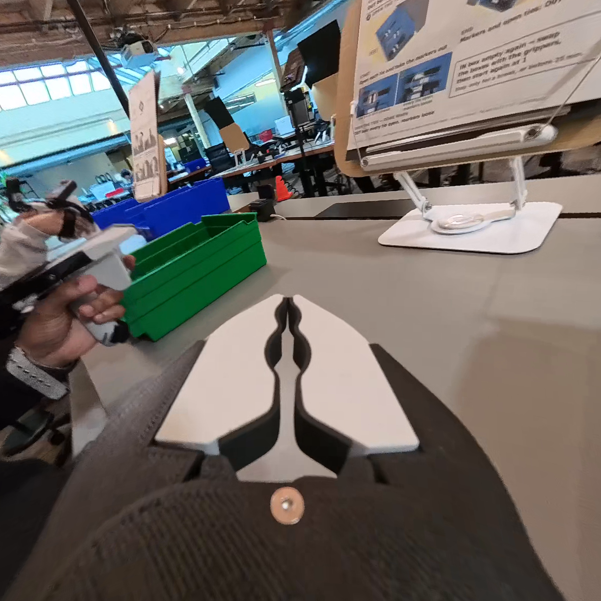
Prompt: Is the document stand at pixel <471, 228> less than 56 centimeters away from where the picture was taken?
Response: yes

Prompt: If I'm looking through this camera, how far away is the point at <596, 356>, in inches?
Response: 9.1 inches

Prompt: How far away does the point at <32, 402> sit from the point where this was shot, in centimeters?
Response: 31.6 centimeters

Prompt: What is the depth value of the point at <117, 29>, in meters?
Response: 4.908 meters

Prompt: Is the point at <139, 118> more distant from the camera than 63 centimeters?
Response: yes

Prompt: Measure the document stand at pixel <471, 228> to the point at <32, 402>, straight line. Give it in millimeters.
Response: 641 millimeters

